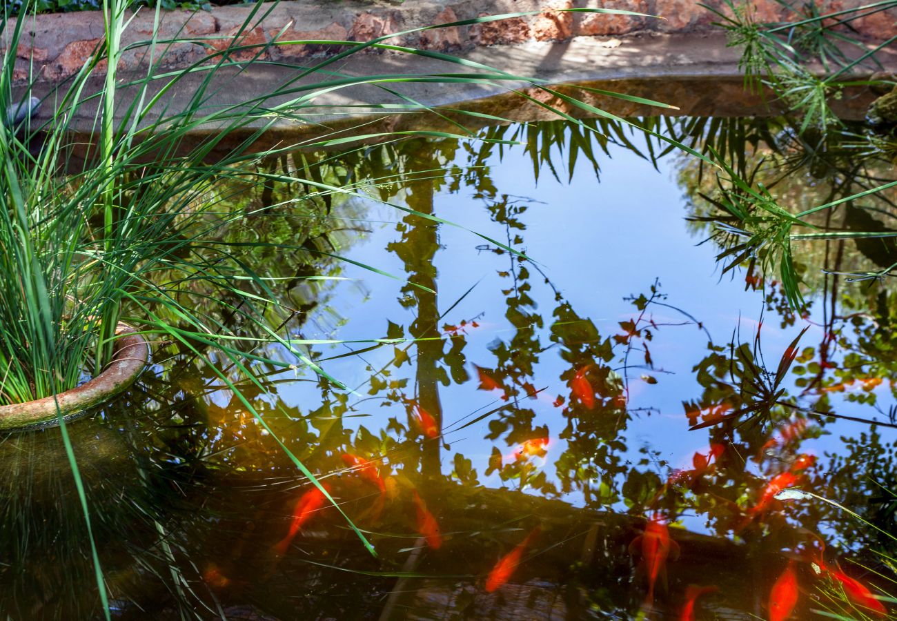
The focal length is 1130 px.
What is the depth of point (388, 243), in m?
2.221
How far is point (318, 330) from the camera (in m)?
1.930
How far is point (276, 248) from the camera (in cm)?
221.8
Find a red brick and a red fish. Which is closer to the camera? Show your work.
Red brick: pixel (308, 36), depth ≈ 336.1 cm
Red fish: pixel (654, 552), depth ≈ 151.2 cm
Compare the depths: 151.2 < 336.1
Closer to the camera: red fish
